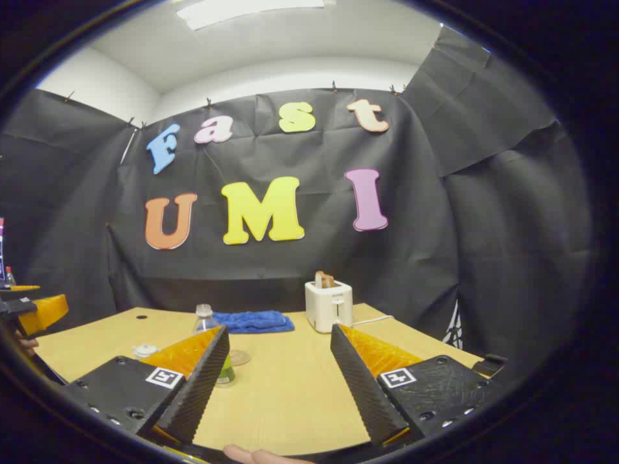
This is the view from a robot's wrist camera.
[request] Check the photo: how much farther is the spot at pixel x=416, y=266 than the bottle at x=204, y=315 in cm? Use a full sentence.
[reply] The depth of the spot at pixel x=416, y=266 exceeds that of the bottle at x=204, y=315 by 52.7cm.
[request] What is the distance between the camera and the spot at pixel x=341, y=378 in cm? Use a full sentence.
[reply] From the lens, the spot at pixel x=341, y=378 is about 32.7cm away.
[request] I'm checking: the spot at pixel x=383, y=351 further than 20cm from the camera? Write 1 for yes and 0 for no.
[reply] 0
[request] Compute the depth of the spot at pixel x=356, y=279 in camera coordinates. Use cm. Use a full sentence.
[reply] The distance between the lens and the spot at pixel x=356, y=279 is 85.4cm.
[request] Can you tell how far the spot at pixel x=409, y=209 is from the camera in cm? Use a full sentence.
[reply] The spot at pixel x=409, y=209 sits 87.4cm from the camera.
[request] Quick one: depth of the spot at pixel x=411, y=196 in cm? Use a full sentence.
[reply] The distance from the camera to the spot at pixel x=411, y=196 comes out to 88.5cm.
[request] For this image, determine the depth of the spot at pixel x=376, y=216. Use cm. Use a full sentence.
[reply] The distance from the camera to the spot at pixel x=376, y=216 comes out to 87.2cm.
